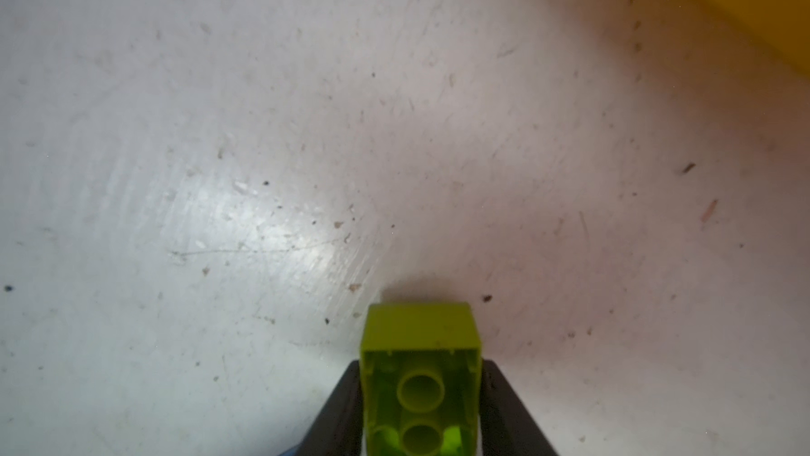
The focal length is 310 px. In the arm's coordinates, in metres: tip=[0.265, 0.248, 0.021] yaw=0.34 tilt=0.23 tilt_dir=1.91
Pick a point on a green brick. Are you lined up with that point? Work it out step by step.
Green brick: at (419, 334)
Going straight down, the gripper lands at: (414, 378)
Gap right in the image ≈ 0.001 m
Gap up in the image ≈ 0.018 m
Image right, in the arm's axes = (cos(yaw), sin(yaw)) = (cos(0.34), sin(0.34)) = (0.943, 0.333)
Image up, in the arm's axes = (-sin(yaw), cos(yaw)) = (-0.333, 0.943)
Move = gap right × image right + gap up × image up = 0.001 × (0.943, 0.333) + 0.018 × (-0.333, 0.943) = (-0.005, 0.017) m
Goal = tip + move = (0.265, 0.248) + (-0.005, 0.017) = (0.260, 0.265) m
Length of the move = √((-0.005)² + 0.017²) = 0.018 m
Lined up (within 0.02 m)? 0.018 < 0.02, so yes
